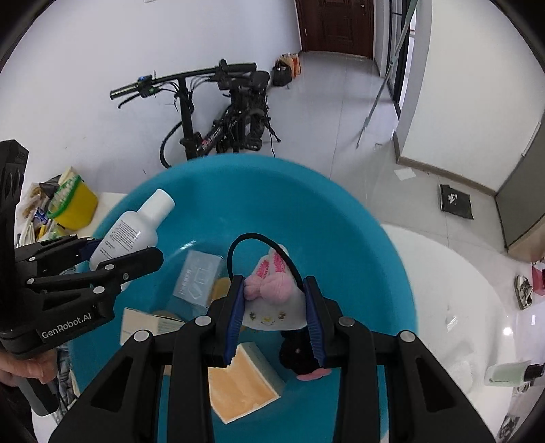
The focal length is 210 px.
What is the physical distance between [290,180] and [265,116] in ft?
4.180

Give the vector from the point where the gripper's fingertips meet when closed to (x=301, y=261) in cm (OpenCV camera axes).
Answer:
(3.0, -0.3, 7.9)

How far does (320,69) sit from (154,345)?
3.063 m

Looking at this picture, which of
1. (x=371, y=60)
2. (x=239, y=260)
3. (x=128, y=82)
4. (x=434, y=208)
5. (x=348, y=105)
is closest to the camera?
(x=239, y=260)

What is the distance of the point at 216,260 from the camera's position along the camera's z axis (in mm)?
231

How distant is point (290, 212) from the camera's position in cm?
19.7

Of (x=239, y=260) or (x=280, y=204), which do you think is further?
(x=239, y=260)

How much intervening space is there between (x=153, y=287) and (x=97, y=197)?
1.071 feet

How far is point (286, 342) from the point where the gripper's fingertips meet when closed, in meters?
0.068

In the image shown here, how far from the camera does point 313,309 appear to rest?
87mm

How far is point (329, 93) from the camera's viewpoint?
174.8 centimetres

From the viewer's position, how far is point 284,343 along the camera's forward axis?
0.159 m

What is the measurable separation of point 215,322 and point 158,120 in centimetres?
107.7

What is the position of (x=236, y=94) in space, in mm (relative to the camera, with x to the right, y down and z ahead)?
(-180, -686, 906)

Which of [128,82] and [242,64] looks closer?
[242,64]

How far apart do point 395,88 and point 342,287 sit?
2285 millimetres

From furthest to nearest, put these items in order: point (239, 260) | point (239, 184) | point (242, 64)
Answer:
point (242, 64) → point (239, 260) → point (239, 184)

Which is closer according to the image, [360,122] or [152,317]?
[152,317]

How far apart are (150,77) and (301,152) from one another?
108.9 cm

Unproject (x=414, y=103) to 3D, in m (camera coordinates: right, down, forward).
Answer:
(0.812, -0.707, 0.816)

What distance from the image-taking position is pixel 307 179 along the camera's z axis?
0.572ft

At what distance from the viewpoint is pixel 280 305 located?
10.1 centimetres

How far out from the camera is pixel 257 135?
123.6 centimetres

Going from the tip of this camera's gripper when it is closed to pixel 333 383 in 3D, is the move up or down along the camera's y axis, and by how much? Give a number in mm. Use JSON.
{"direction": "down", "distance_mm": 93}

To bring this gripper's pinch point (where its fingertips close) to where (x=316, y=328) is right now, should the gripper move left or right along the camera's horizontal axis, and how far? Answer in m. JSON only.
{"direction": "right", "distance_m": 0.018}

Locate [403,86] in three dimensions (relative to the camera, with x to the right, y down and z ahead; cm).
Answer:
(130.8, -140.2, 140.2)

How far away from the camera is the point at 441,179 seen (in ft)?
3.532
